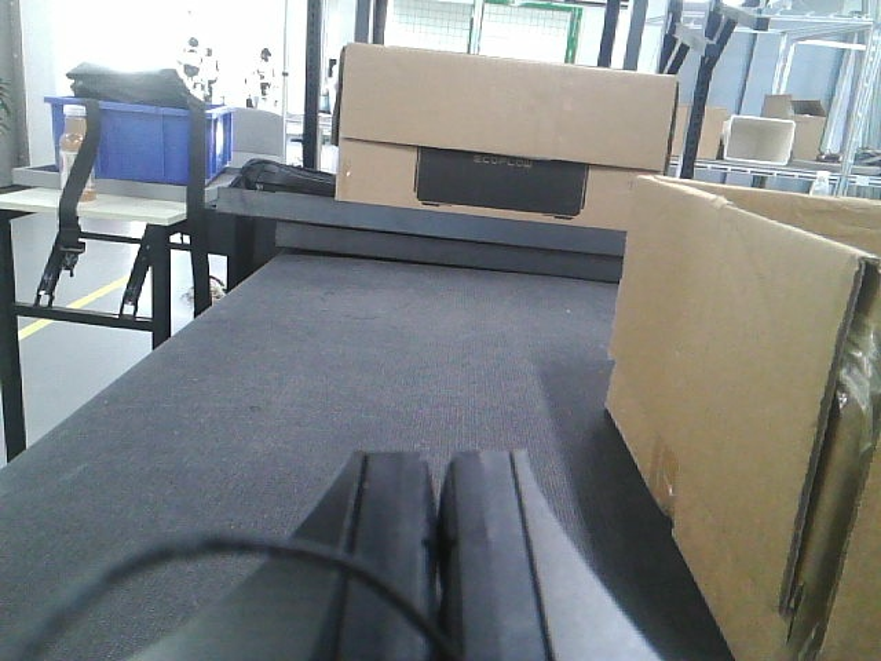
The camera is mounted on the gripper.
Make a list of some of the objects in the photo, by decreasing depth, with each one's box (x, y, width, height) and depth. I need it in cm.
- blue plastic bin: [45, 96, 188, 89], 155.8 cm
- black bag: [66, 63, 131, 46], 152.6 cm
- plastic bottle: [59, 105, 37, 96], 147.5 cm
- brown cardboard box: [336, 44, 340, 185], 100.3 cm
- brown cardboard box: [607, 178, 274, 483], 32.6 cm

